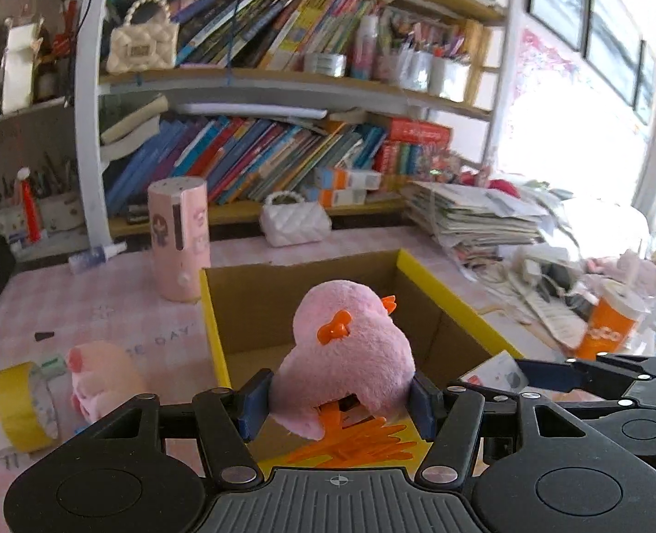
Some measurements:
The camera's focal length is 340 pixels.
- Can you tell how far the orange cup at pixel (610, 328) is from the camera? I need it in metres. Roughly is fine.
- 0.36 m
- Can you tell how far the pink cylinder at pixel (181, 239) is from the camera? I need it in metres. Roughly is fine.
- 0.42 m
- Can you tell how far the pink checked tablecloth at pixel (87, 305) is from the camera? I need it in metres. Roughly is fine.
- 0.42 m
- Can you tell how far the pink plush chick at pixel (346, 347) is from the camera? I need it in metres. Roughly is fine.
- 0.11 m
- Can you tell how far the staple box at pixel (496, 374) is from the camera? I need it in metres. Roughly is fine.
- 0.19 m
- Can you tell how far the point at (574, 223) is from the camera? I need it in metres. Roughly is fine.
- 1.32 m
